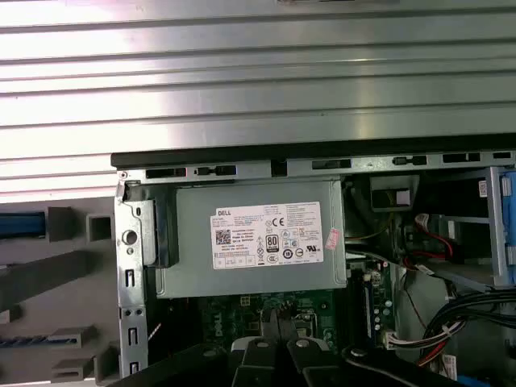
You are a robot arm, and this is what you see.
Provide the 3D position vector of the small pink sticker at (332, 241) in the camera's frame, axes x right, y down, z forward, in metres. [0.053, 0.031, 0.225]
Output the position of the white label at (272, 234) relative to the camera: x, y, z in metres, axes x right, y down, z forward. [0.011, 0.025, 0.224]
